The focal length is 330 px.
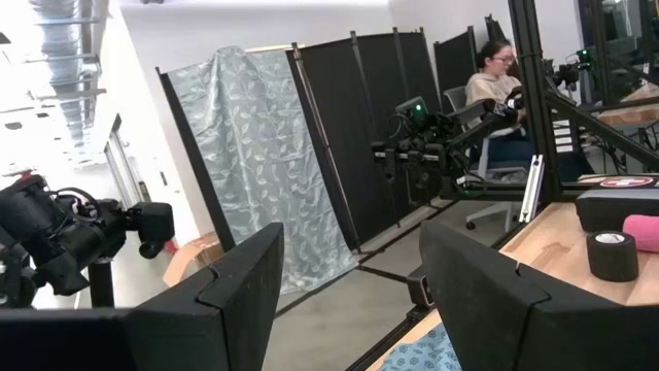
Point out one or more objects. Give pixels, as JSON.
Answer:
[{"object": "black ring", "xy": [618, 256]}]

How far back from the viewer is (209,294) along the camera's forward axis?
6.4 centimetres

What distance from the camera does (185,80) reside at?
2.274 meters

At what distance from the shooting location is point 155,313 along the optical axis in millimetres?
44

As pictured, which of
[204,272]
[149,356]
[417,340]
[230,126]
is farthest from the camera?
[230,126]

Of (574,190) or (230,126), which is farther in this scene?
(230,126)

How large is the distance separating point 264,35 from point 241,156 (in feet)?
4.259

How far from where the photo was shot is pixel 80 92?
12.839ft

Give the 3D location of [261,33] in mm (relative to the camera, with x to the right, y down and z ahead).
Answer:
(-589, -1338, 2946)

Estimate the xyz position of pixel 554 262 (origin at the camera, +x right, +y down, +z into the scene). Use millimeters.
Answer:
(350, 119, 513)

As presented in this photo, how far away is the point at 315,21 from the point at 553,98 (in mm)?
2879

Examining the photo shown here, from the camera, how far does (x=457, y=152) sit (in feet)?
2.980

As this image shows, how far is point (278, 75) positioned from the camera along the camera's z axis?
259.5cm

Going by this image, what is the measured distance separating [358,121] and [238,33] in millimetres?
1282

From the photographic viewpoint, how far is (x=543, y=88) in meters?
0.705

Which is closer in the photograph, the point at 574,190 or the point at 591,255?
the point at 591,255

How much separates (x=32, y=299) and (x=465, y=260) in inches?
21.32

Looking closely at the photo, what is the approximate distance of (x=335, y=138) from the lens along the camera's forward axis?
287.1cm
